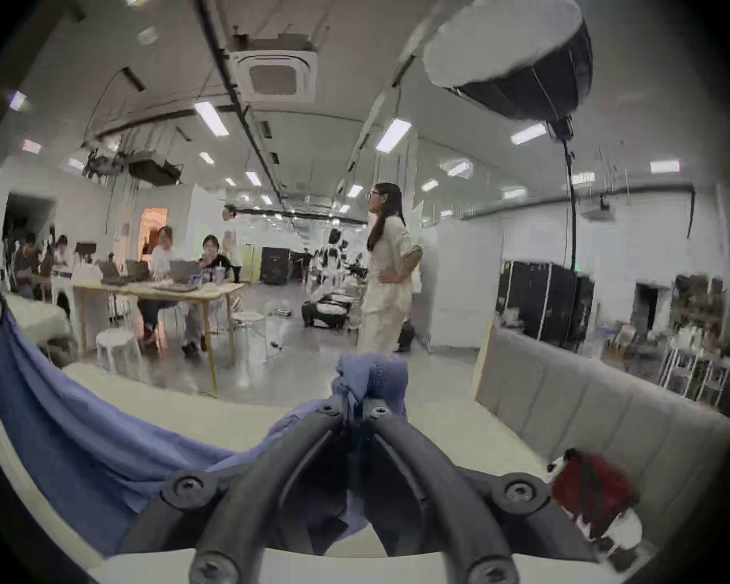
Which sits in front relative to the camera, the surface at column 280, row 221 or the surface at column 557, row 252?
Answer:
The surface at column 557, row 252
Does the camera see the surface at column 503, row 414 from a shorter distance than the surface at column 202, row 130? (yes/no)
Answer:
Yes
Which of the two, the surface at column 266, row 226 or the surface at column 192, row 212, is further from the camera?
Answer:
The surface at column 266, row 226
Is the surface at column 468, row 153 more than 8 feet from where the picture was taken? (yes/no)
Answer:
Yes
